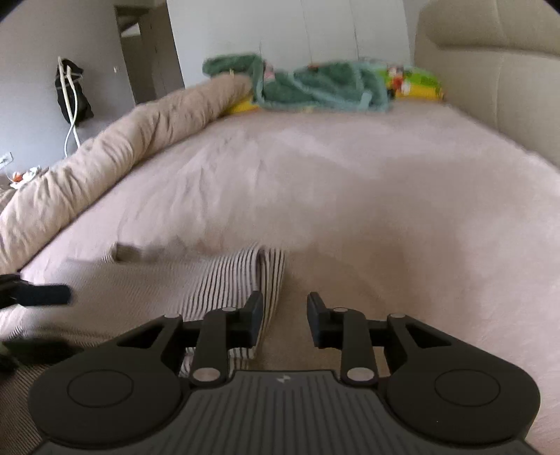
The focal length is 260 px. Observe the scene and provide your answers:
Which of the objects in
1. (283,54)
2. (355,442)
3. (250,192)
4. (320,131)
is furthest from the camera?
(283,54)

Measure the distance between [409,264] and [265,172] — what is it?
299 mm

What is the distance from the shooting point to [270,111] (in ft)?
2.945

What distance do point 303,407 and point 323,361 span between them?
0.136 m

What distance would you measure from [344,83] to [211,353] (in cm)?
104.7

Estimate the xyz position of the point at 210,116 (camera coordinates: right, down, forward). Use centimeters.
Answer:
(-28.6, -46.9, 87.8)

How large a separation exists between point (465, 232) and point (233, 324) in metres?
0.273

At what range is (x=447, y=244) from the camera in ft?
0.775

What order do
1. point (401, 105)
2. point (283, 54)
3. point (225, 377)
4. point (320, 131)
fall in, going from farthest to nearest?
point (283, 54), point (401, 105), point (320, 131), point (225, 377)

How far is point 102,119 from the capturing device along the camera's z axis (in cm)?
199.0

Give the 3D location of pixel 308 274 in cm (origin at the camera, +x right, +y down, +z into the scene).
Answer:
(2.0, 3.2, 24.1)

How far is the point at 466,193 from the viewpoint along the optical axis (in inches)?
11.99

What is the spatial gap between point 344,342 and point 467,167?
17.75 inches

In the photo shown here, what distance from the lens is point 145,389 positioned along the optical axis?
0.155ft

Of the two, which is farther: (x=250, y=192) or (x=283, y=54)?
(x=283, y=54)

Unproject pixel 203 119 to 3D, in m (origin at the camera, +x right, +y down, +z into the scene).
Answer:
(-0.300, -0.441, 0.845)

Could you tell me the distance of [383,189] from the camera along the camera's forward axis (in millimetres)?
336

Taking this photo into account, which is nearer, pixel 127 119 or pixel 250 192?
pixel 250 192

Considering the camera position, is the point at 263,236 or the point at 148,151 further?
the point at 148,151

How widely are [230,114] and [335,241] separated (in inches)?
36.23

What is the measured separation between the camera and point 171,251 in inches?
11.58

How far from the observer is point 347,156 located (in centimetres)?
44.6

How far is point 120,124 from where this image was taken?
2.002 feet
